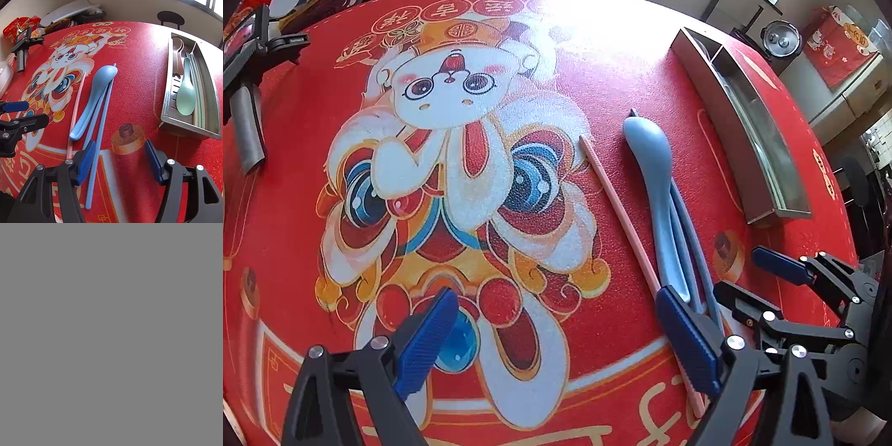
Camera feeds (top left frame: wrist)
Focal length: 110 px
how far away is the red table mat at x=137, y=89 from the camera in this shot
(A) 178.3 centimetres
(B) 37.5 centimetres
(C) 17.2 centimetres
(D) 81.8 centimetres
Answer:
(C)
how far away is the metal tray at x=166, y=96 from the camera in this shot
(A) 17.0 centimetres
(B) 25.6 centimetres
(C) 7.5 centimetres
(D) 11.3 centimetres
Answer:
(D)
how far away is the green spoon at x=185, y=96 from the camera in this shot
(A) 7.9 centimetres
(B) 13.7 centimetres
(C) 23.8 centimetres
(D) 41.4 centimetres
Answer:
(B)
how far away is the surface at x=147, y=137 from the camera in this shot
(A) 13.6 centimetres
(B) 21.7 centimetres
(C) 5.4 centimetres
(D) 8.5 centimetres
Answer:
(A)
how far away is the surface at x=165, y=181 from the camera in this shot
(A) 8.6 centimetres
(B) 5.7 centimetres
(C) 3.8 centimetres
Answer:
(B)
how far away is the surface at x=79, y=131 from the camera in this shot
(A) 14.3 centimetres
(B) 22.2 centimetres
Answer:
(A)
